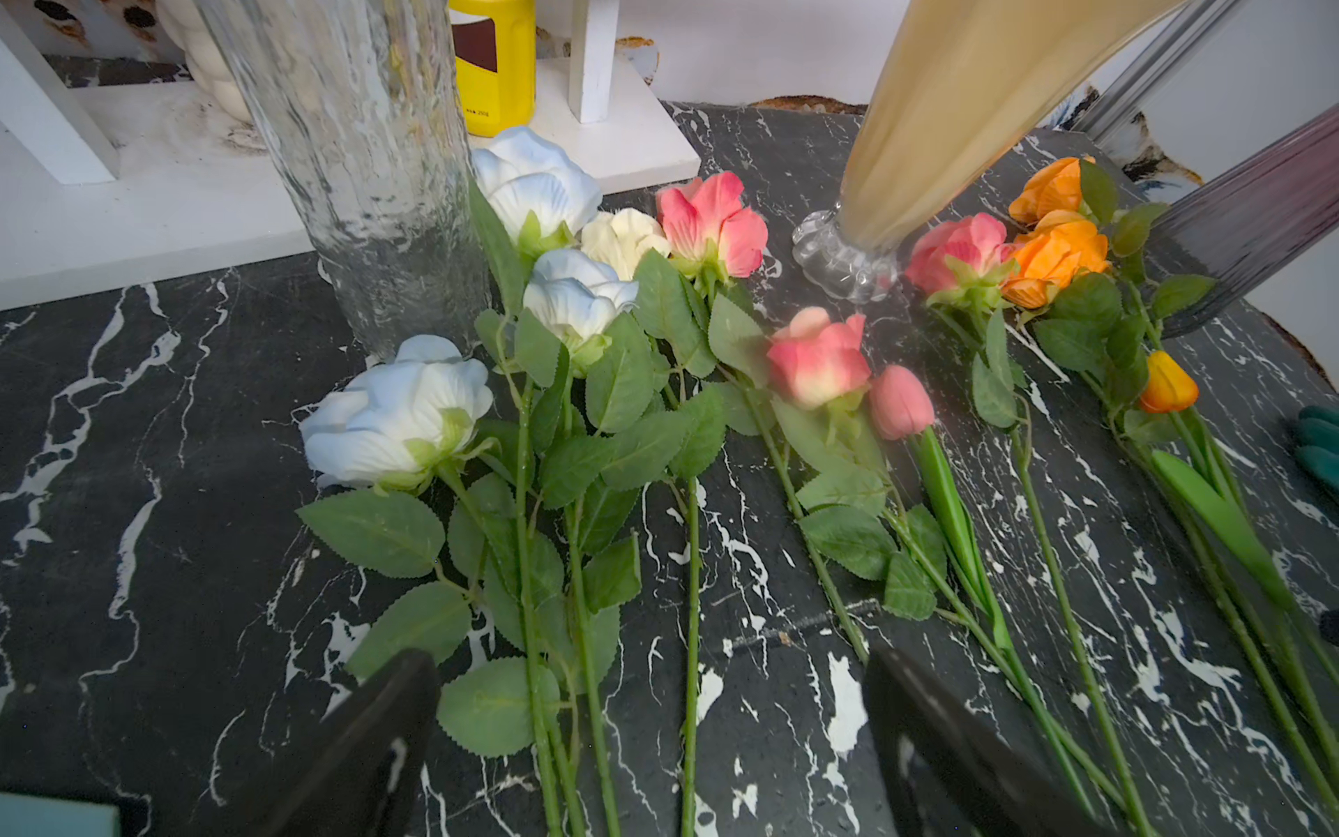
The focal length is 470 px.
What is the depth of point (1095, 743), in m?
0.26
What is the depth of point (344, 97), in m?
0.15
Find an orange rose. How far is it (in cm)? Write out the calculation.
Position in the image: (1062, 248)
Endpoints: (1034, 231), (1066, 286)
Span in pixels = sqrt((1066 - 1034)**2 + (286 - 231)**2) = 64 px
Actual span ~ 5.2 cm
Distance = focal length * actual span / span in pixels = 470 * 5.2 / 64 = 38.2 cm
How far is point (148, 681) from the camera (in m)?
0.19
